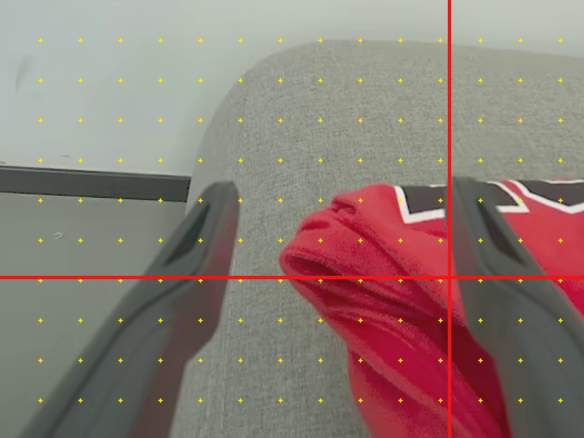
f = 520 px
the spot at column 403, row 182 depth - 24.3 centimeters
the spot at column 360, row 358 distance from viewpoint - 14.0 centimeters
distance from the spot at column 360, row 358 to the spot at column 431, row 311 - 2.5 centimeters
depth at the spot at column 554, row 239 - 15.2 centimeters
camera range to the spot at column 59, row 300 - 57.2 centimeters
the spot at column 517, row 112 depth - 28.3 centimeters
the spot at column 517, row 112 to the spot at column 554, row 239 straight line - 15.3 centimeters
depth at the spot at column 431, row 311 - 12.6 centimeters
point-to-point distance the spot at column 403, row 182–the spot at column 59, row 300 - 45.5 centimeters
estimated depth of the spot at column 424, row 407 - 12.3 centimeters
